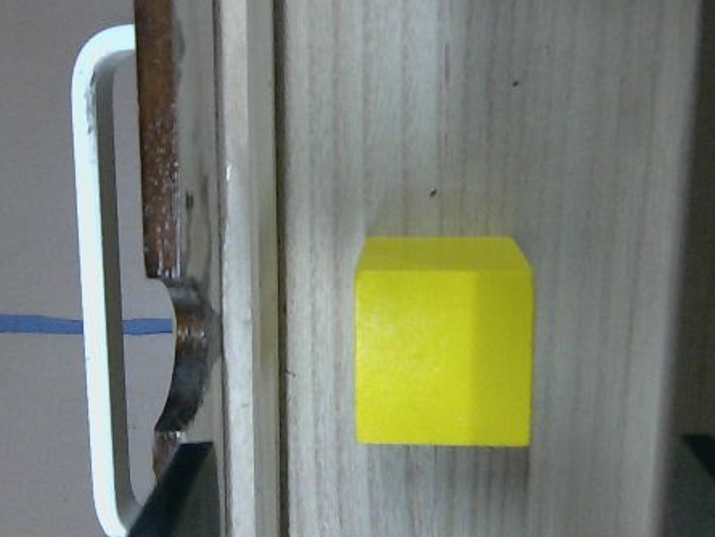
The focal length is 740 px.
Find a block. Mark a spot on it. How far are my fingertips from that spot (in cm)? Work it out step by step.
Where the fingertips would meet: at (439, 455), depth ≈ 16.0 cm
Block: at (444, 304), depth ≈ 20.0 cm
Ahead = object depth - fingertip depth = 20.0 - 16.0 = 4.0 cm
Right of the fingertips ≈ 0.4 cm
Down from the fingertips ≈ -2.6 cm
Straight-line distance = √(ahead² + right² + down²) = √(4.0² + 0.4² + (-2.6)²) = 4.8 cm
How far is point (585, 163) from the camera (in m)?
0.244
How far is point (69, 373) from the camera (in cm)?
38.8
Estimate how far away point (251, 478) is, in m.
0.222
